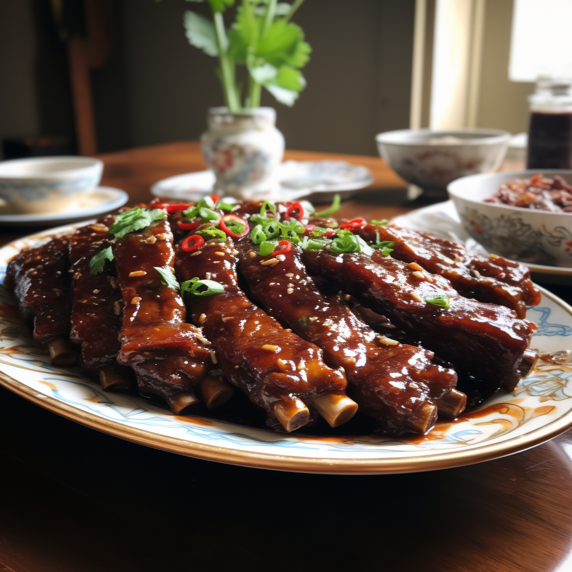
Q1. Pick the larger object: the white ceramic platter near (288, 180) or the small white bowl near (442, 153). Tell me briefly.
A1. The white ceramic platter, by longest dimension.

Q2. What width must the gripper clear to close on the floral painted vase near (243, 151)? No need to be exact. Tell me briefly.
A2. Approximately 77mm.

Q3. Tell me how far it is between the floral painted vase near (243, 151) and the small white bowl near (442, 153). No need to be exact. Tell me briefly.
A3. I get 173mm.

